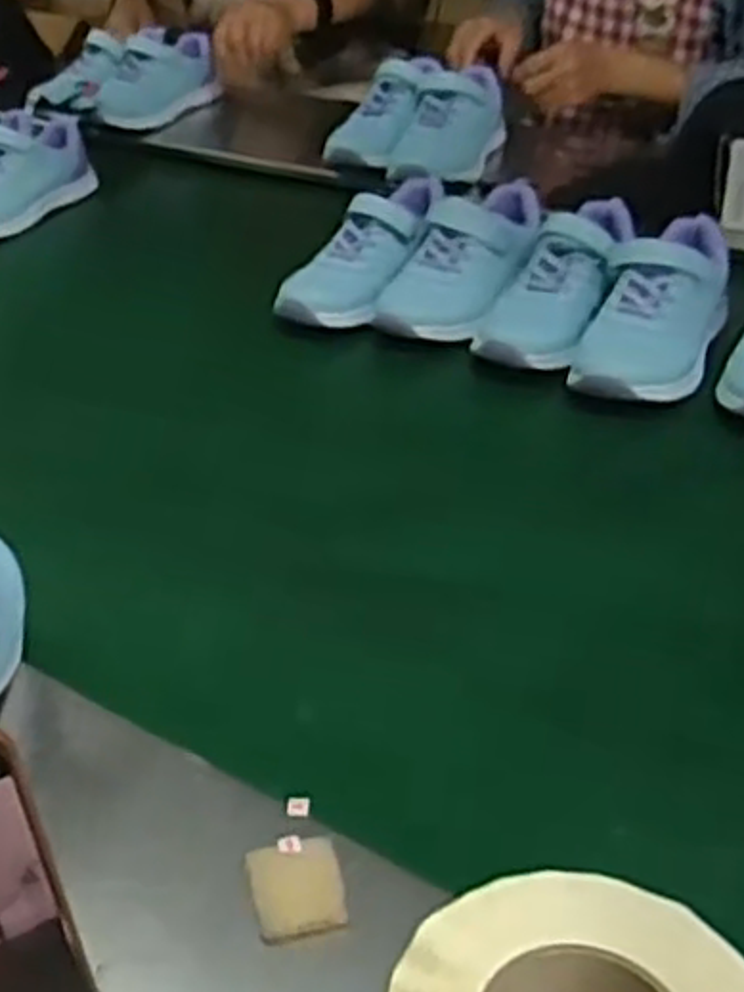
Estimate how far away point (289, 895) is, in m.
0.55
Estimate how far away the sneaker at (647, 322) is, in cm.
97.1
